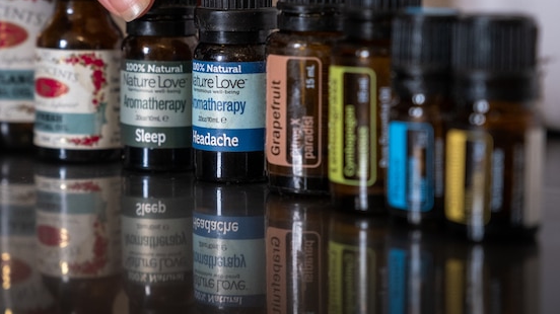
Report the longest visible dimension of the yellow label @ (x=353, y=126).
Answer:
3.4 centimetres
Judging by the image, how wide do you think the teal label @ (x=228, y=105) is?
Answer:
2.7 centimetres
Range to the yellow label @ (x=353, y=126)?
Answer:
47.8 centimetres
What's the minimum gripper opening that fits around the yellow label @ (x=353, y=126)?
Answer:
1.4 centimetres
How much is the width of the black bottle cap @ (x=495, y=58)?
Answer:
2.3 centimetres
